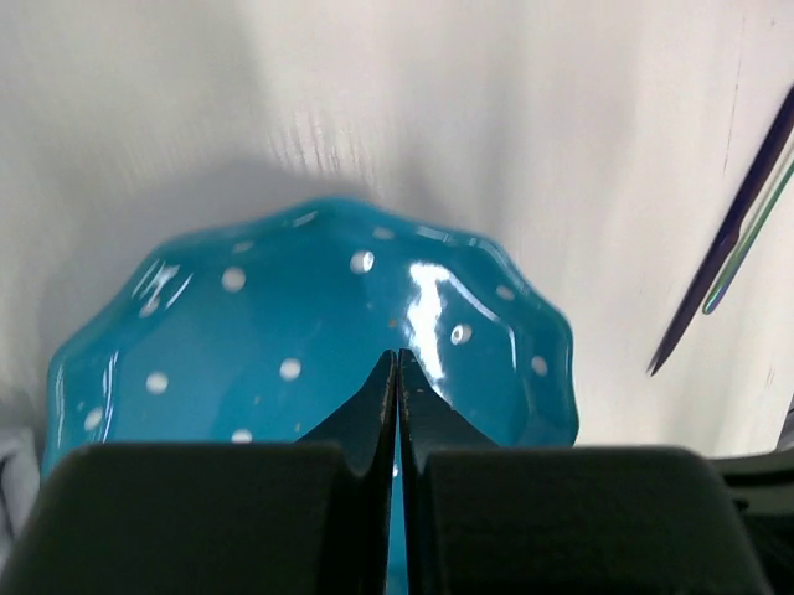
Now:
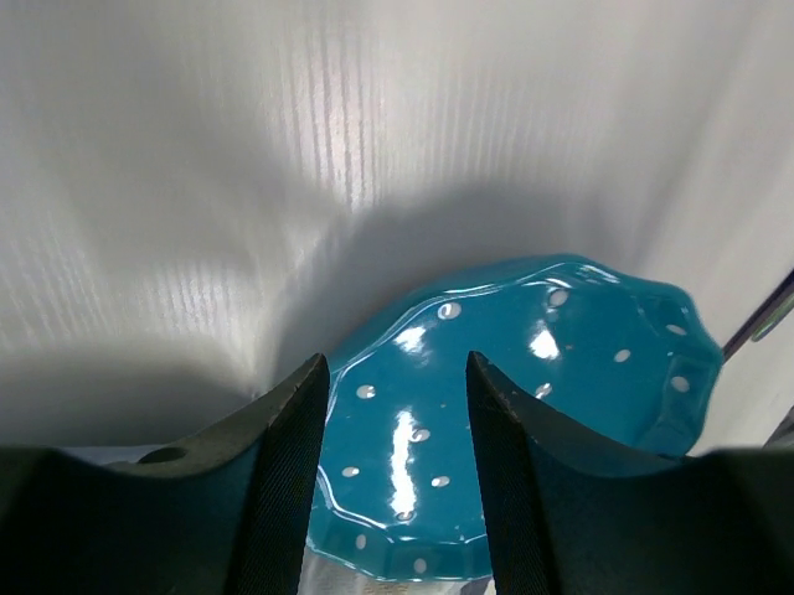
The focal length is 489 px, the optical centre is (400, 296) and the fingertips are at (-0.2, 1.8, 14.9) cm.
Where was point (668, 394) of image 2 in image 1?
[530, 383]
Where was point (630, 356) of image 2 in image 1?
[471, 335]
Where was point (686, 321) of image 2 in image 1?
[508, 279]
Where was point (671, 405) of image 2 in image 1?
[539, 396]
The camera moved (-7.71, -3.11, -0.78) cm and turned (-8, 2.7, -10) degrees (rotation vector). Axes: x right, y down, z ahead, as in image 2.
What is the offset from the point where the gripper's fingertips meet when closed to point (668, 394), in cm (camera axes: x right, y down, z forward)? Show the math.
In image 1: (530, 383)
Lens distortion: small
With the camera's turn undone = (530, 383) rotated by (8, -2.7, 10) degrees = (493, 332)
Parallax in x = 493 - 668 = -175 px
Pixels from centre = 493 - 400 = 93 px
Depth = (focal length * move right - pixels from centre * move ahead) / parallax = (489 * (-7.71) - 93 * (-0.78)) / (-175) = (-3770.19 - (-72.54)) / (-175) = -3697.65 / (-175) = 21.1 cm
Right of the camera ~ 11.7 cm
Down from the camera ~ 4.3 cm
From the fingertips = (right, down, depth) - fingertips = (11.7, 4.3, 21.1) - (-0.2, 1.8, 14.9) = (11.9, 2.5, 6.2) cm
Between the fingers? no
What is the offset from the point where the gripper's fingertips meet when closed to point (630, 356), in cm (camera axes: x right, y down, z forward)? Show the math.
In image 1: (471, 335)
Lens distortion: small
With the camera's turn undone = (471, 335) rotated by (8, -2.7, 10) degrees = (446, 277)
Parallax in x = 446 - 630 = -184 px
Pixels from centre = 446 - 400 = 46 px
Depth = (focal length * move right - pixels from centre * move ahead) / parallax = (489 * (-7.71) - 46 * (-0.78)) / (-184) = (-3770.19 - (-35.88)) / (-184) = -3734.31 / (-184) = 20.3 cm
Right of the camera ~ 9.7 cm
Down from the camera ~ 2.5 cm
From the fingertips = (right, down, depth) - fingertips = (9.7, 2.5, 20.3) - (-0.2, 1.8, 14.9) = (9.9, 0.7, 5.4) cm
Between the fingers? no
